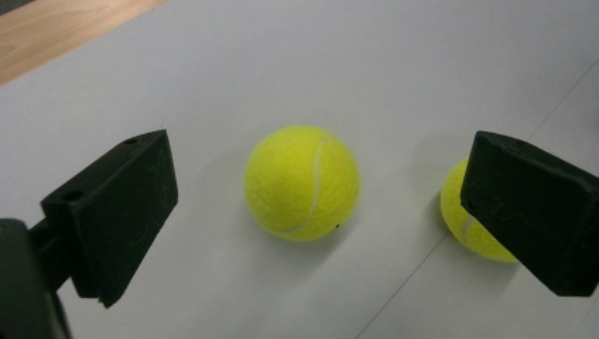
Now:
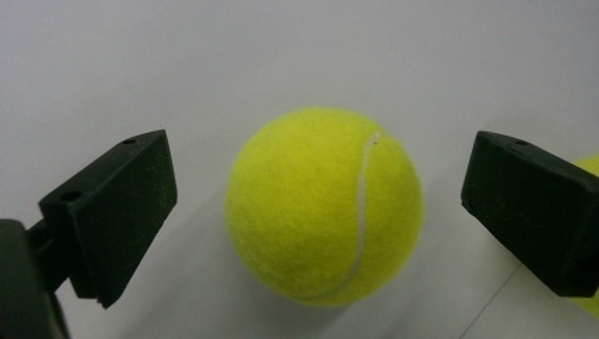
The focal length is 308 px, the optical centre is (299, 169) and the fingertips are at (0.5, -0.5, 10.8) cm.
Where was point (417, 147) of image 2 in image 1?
[371, 158]
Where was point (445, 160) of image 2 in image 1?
[391, 166]
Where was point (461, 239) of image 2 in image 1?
[403, 217]
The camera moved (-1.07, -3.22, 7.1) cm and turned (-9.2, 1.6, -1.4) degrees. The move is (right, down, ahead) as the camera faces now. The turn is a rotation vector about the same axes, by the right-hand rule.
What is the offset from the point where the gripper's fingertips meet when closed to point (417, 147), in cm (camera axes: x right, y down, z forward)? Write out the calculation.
Same point in image 1: (371, 158)
Lens distortion: small
With the camera's turn undone = (371, 158) rotated by (9.2, -1.6, 1.4) degrees = (364, 110)
Disparity in x = 364 - 417 = -53 px
Pixels from centre = 364 - 299 = 65 px
Depth = (focal length · move right - pixels from centre · move ahead) / disparity = (308 · (-1.07) - 65 · 7.1) / (-53) = (-329.56 - 461.5) / (-53) = -791.06 / (-53) = 14.9 cm
Right of the camera = (x - centre x) · depth / focal length = (417 - 299) · 14.9 / 308 = 5.7 cm
Down from the camera = (y - centre y) · depth / focal length = (147 - 169) · 14.9 / 308 = -1.1 cm
From the fingertips = (right, down, depth) - fingertips = (5.7, -1.1, 14.9) - (0.5, -0.5, 10.8) = (5.2, -0.6, 4.1) cm
Between the fingers? no
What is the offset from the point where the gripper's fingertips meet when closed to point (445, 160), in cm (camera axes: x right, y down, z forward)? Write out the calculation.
Same point in image 1: (391, 166)
Lens distortion: small
With the camera's turn undone = (391, 166) rotated by (9.2, -1.6, 1.4) degrees = (384, 118)
Disparity in x = 384 - 445 = -61 px
Pixels from centre = 384 - 299 = 85 px
Depth = (focal length · move right - pixels from centre · move ahead) / disparity = (308 · (-1.07) - 85 · 7.1) / (-61) = (-329.56 - 603.5) / (-61) = -933.06 / (-61) = 15.3 cm
Right of the camera = (x - centre x) · depth / focal length = (445 - 299) · 15.3 / 308 = 7.3 cm
Down from the camera = (y - centre y) · depth / focal length = (160 - 169) · 15.3 / 308 = -0.4 cm
From the fingertips = (right, down, depth) - fingertips = (7.3, -0.4, 15.3) - (0.5, -0.5, 10.8) = (6.8, 0.1, 4.5) cm
Between the fingers? no
